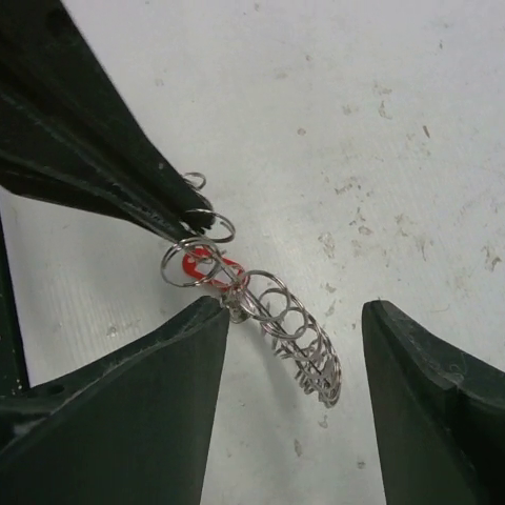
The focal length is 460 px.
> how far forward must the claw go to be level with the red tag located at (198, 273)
approximately 12.0cm
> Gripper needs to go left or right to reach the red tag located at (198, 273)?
left
